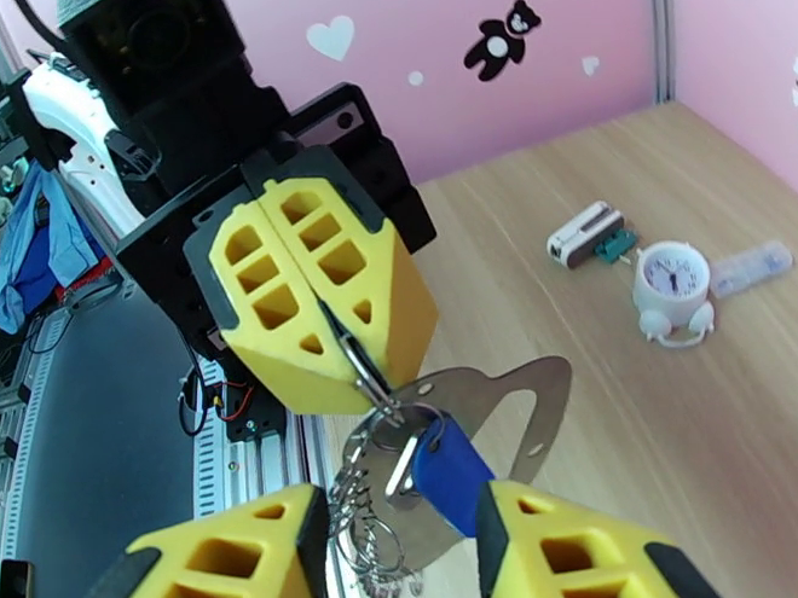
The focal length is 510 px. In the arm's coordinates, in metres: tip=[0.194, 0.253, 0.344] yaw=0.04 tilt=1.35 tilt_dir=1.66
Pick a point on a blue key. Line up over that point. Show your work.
Blue key: pixel (450, 472)
Where the gripper would land: (444, 558)
Error right in the picture: about 0.006 m
Error up in the picture: about 0.016 m
Picture right, in the arm's axes = (cos(yaw), sin(yaw)) = (cos(0.04), sin(0.04)) = (0.999, 0.040)
Picture up, in the arm's axes = (-sin(yaw), cos(yaw)) = (-0.040, 0.999)
Move = error right * picture right + error up * picture up = 0.006 * (0.999, 0.040) + 0.016 * (-0.040, 0.999) = (0.005, 0.016) m
New position = tip + move = (0.194, 0.253) + (0.005, 0.016) = (0.199, 0.269) m
Length of the move = sqrt(0.005^2 + 0.016^2) = 0.017 m
Already lined up (within 0.02 m)? 0.017 < 0.02, so yes
